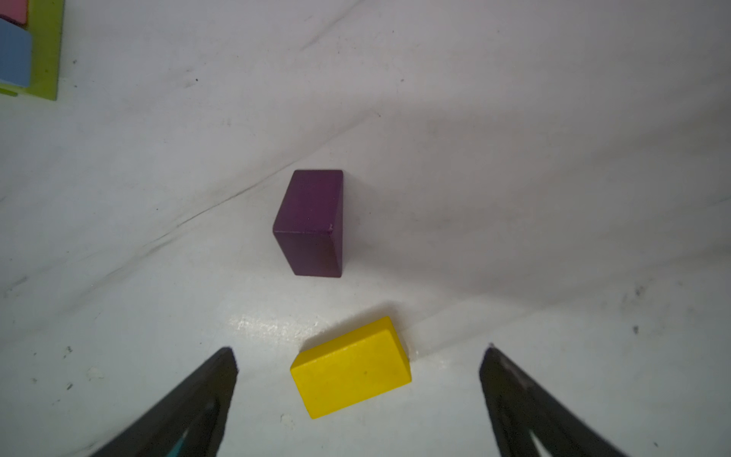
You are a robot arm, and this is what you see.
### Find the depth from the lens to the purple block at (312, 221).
0.12 metres

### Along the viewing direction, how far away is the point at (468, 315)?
0.14 metres

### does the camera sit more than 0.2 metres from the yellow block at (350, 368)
nope

